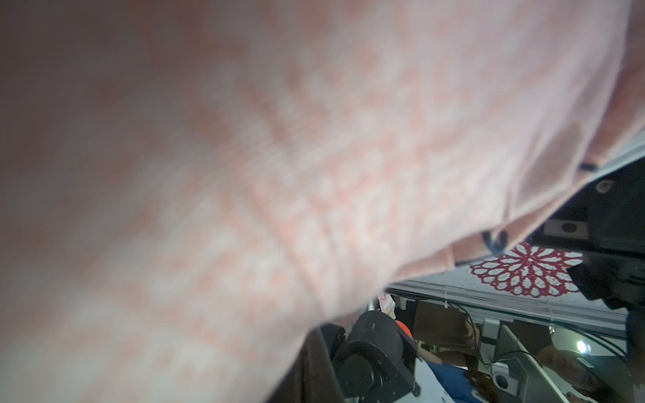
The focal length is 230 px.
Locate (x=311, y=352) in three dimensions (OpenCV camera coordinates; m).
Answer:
(0.000, 0.046, 0.072)

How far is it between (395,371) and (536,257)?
583 mm

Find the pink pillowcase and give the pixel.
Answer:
[244,174]

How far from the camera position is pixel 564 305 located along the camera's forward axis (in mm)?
598

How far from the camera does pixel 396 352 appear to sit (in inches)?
9.69

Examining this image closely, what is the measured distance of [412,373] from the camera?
0.773 feet

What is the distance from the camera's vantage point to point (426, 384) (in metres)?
0.232

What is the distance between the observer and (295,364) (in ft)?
0.223

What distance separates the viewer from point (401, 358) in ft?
0.811

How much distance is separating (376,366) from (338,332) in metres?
0.072

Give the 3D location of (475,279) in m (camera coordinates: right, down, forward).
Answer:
(0.488, 0.226, 0.678)

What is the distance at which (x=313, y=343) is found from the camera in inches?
3.01

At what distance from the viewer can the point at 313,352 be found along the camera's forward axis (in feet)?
0.237

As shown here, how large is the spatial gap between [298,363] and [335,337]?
0.260 m
